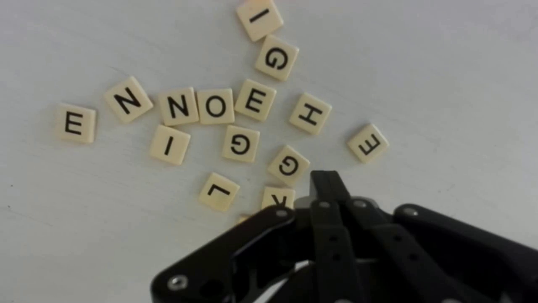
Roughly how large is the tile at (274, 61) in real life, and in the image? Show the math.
Physical size ≈ 1.8 cm
Endpoints: (269, 74), (283, 41)
Size in pixels = sqrt((283 - 269)^2 + (74 - 41)^2) = 36 px
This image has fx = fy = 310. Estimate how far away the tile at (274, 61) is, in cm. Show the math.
Distance from the camera = focal length * physical size / size in pixels = 310 * 1.8 / 36 = 15.5 cm
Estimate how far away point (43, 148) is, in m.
0.168
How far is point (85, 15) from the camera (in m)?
0.152
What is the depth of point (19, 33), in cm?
15.2
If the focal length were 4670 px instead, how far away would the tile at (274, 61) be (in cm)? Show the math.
Distance from the camera = focal length * physical size / size in pixels = 4670 * 1.8 / 36 = 233.5 cm
